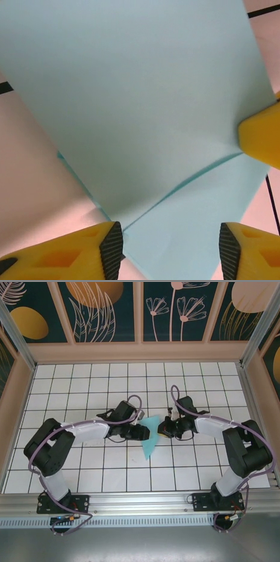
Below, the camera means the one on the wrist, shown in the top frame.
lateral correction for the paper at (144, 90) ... left
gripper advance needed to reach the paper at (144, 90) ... 2.9 cm
